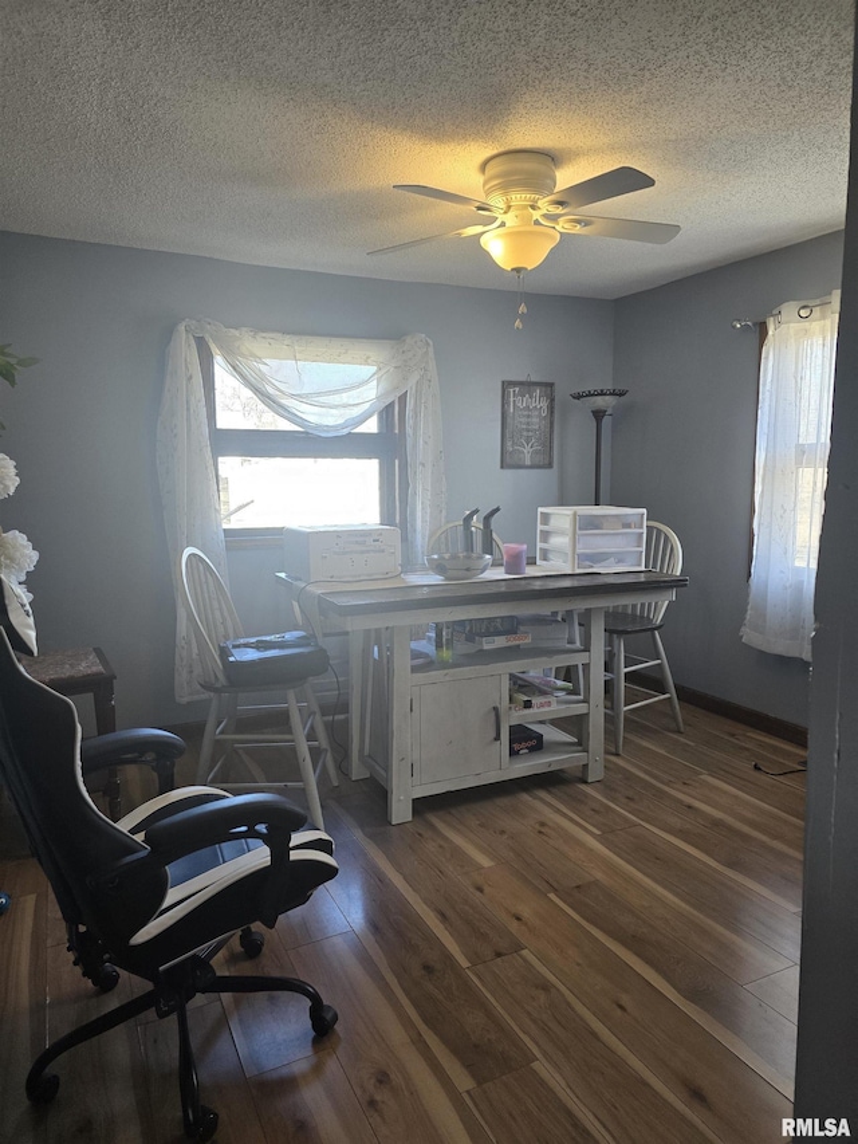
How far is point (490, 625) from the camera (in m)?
2.990
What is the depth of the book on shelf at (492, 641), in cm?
297.9
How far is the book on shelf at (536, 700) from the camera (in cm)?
296.1
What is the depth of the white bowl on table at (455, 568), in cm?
289.1
